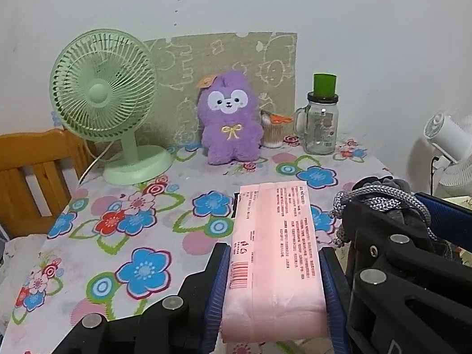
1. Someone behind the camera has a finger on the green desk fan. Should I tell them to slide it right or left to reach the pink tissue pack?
Right
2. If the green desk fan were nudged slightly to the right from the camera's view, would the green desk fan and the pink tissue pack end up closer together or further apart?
Closer together
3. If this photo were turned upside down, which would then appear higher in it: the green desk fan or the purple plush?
The purple plush
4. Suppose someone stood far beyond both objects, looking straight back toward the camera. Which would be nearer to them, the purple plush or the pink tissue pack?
The purple plush
